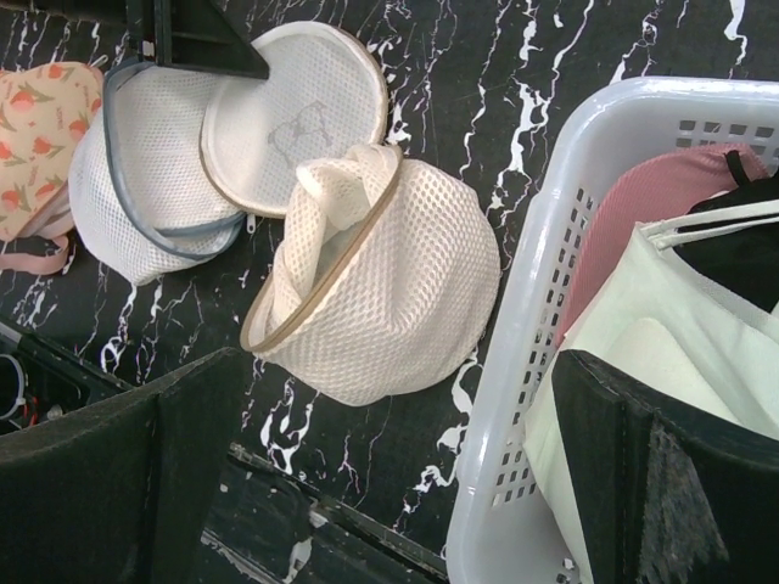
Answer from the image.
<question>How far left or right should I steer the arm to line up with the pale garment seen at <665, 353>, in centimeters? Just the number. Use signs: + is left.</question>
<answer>-10.4</answer>
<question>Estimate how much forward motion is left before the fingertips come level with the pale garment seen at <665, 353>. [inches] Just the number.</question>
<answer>1.3</answer>
